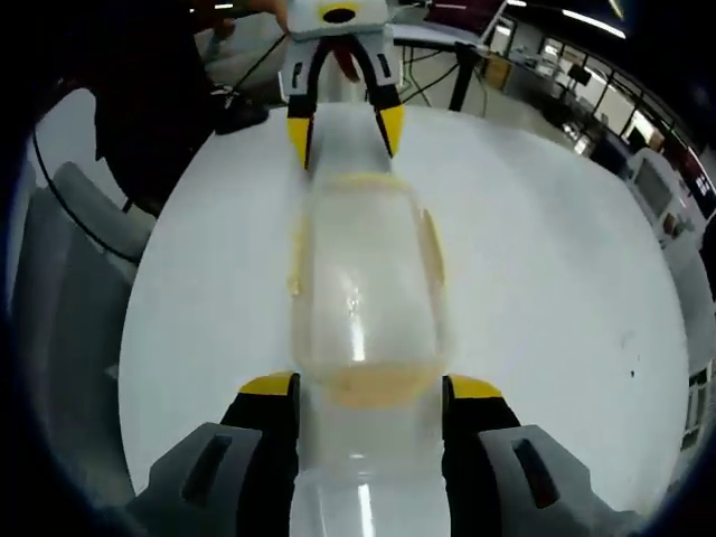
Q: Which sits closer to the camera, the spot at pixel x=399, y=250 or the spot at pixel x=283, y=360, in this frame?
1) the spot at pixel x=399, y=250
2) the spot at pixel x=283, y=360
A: 2
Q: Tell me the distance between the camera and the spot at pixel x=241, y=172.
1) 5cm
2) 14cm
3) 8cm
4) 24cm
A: 4
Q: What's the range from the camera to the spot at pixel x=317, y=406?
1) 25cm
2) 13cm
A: 2
